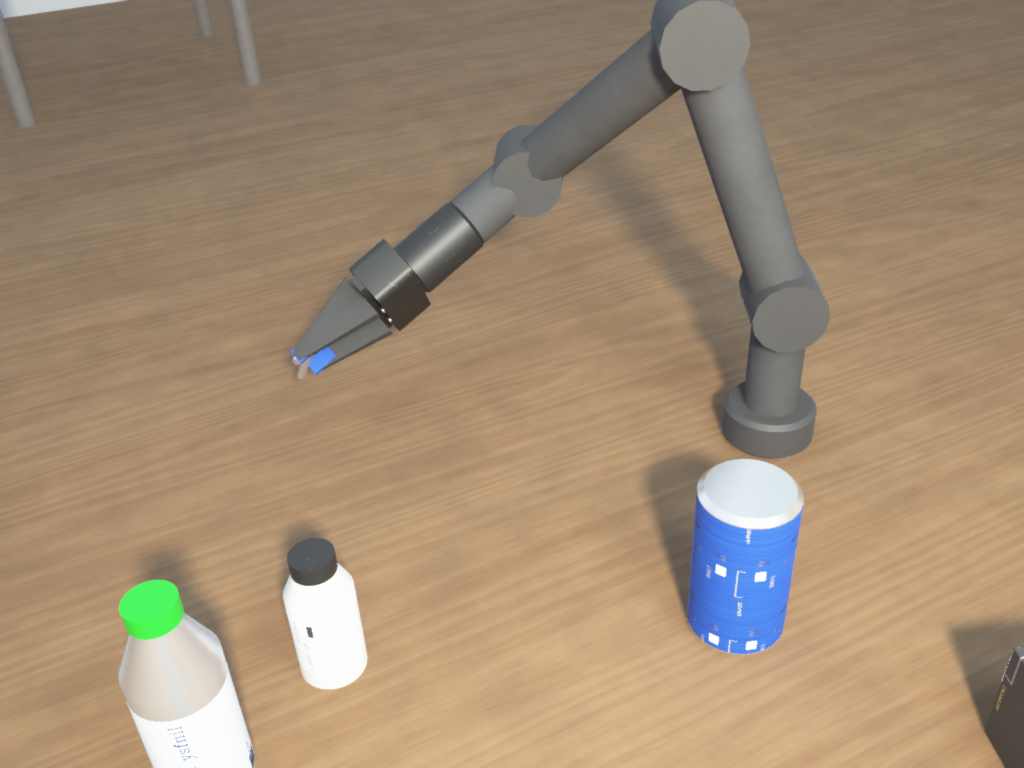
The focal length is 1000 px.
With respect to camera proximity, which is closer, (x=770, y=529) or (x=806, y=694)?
(x=770, y=529)

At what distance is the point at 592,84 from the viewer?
748 mm

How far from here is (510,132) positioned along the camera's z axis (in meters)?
0.867

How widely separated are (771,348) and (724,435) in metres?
0.109

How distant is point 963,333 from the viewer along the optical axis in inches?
39.05

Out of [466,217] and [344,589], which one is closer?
[344,589]

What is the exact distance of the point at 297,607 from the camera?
0.627m

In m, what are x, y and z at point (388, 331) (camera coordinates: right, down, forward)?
(-0.107, -0.046, 0.867)

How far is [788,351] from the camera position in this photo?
2.580ft

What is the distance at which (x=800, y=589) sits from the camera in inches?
28.32

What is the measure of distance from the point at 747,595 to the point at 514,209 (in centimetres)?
38.3

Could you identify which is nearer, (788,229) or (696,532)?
(696,532)

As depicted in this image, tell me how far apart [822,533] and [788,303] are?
0.586ft

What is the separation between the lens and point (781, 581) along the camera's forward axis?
0.638 meters

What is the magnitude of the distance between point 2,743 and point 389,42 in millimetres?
1596

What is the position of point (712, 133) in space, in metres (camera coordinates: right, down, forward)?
(0.141, -0.176, 0.701)

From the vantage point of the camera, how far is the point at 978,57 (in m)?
1.714
